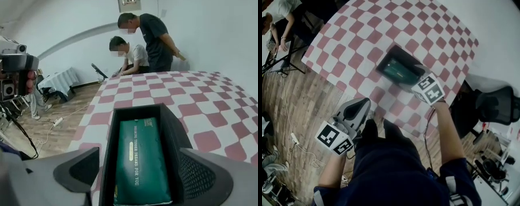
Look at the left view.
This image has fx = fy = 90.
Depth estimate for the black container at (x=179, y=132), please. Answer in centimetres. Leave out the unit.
14.7
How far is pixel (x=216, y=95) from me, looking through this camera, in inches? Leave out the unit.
12.4
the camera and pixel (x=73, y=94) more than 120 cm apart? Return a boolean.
true
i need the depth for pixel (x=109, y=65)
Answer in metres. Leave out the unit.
2.302
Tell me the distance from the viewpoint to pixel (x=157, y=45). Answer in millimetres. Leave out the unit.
797
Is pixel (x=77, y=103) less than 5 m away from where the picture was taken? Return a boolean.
true
